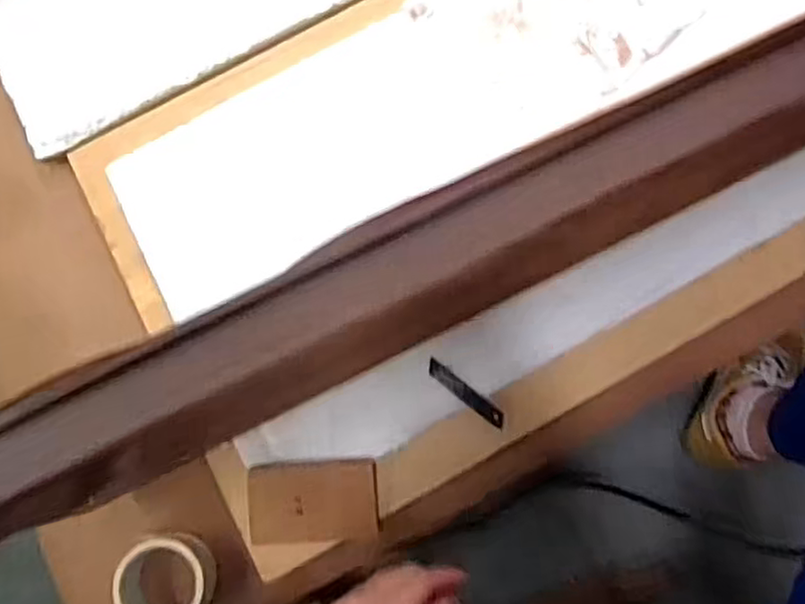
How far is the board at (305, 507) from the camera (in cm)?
70.6
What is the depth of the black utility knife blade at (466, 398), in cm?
71.7
